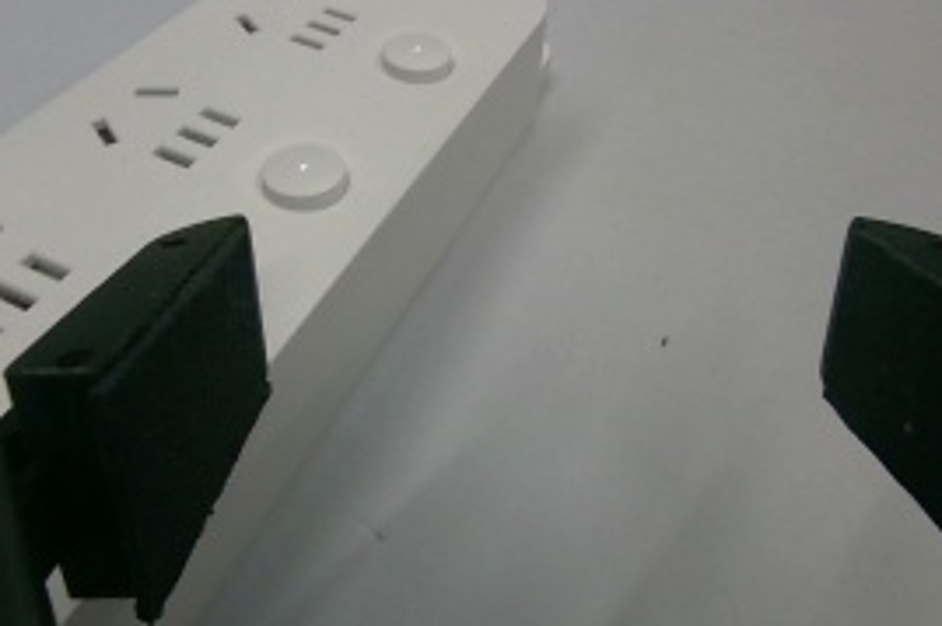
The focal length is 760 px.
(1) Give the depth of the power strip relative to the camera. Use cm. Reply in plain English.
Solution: The distance between the camera and the power strip comes out to 14.3 cm.
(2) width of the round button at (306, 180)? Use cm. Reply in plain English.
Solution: The span of the round button at (306, 180) from edge to edge is 1.5 cm.
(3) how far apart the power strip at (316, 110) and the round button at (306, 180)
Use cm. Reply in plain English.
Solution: The power strip at (316, 110) and the round button at (306, 180) are 2.2 cm apart.
